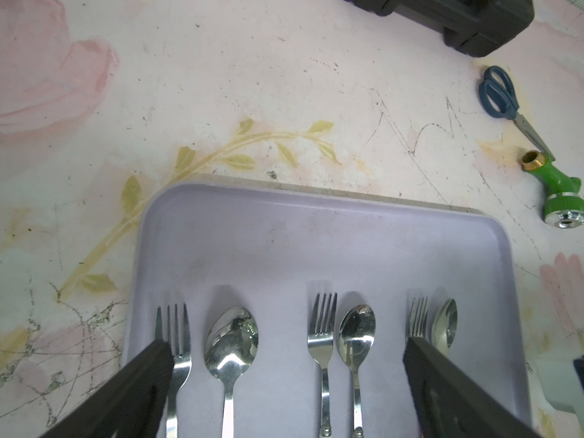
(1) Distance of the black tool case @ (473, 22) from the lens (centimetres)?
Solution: It's roughly 28 cm from the lens.
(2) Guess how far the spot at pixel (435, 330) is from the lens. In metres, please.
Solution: Somewhere near 0.25 m.
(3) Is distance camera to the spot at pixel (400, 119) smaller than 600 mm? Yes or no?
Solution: yes
